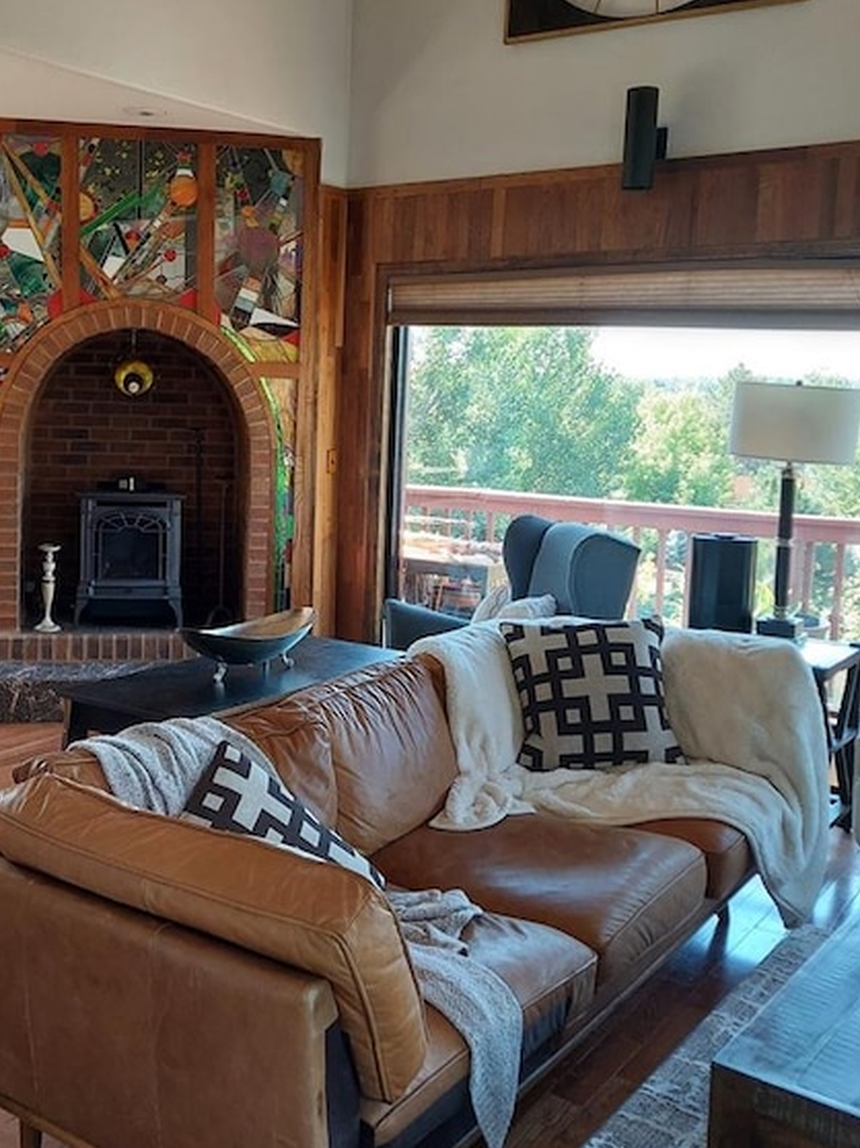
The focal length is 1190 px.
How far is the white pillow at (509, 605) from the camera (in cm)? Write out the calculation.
Endpoints: (476, 608), (556, 604)
True size ≈ 27.6 cm
Size in pixels = sqrt((556 - 476)^2 + (608 - 604)^2) = 80 px
Distance = focal length * true size / size in pixels = 1190 * 27.6 / 80 = 410.6 cm
